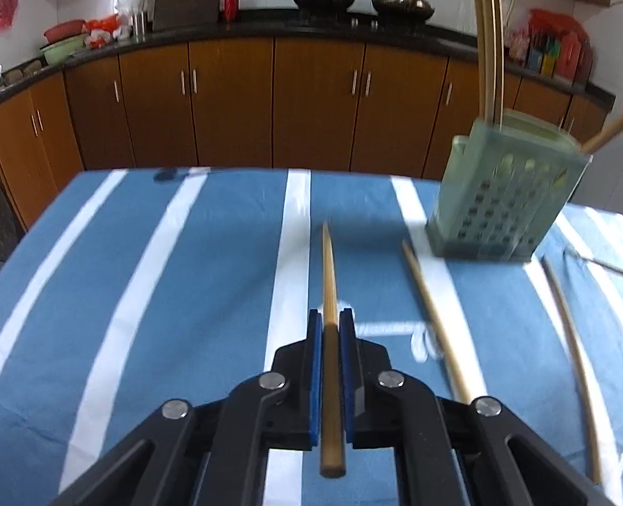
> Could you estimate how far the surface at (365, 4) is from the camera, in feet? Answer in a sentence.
The camera is separated from the surface at (365, 4) by 4.5 ft.
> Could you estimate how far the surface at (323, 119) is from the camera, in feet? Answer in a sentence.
The camera is separated from the surface at (323, 119) by 4.4 ft.
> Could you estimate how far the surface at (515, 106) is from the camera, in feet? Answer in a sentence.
The camera is separated from the surface at (515, 106) by 4.0 ft.
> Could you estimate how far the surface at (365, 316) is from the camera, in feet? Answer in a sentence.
The camera is separated from the surface at (365, 316) by 0.8 ft.
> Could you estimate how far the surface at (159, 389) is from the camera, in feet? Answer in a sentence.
The camera is separated from the surface at (159, 389) by 0.6 ft.
